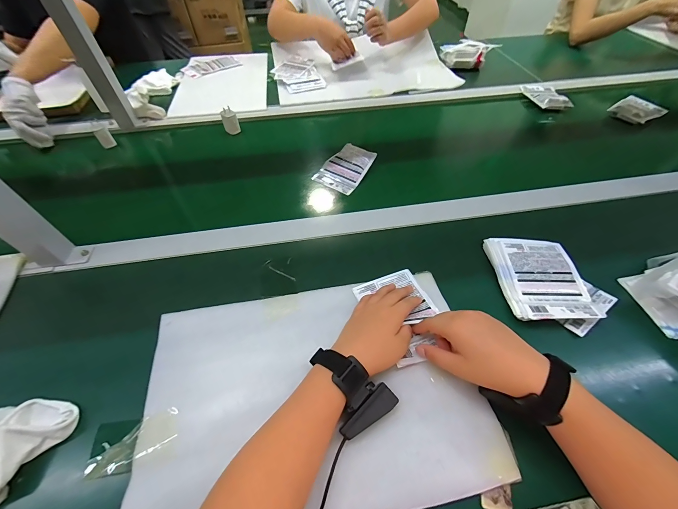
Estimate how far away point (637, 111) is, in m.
0.776
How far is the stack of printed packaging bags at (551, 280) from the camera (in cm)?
45.9
